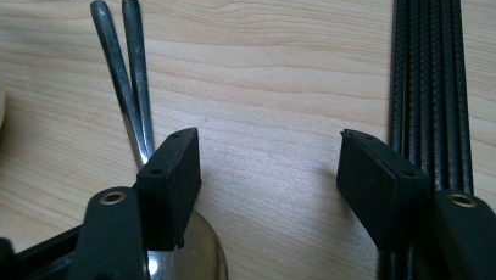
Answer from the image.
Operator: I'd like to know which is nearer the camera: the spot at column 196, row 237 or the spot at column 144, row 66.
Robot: The spot at column 196, row 237 is nearer.
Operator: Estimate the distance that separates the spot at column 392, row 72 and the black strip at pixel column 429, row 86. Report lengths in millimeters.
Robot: Somewhere around 18 millimetres.
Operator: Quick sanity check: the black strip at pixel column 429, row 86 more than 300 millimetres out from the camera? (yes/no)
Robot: No.
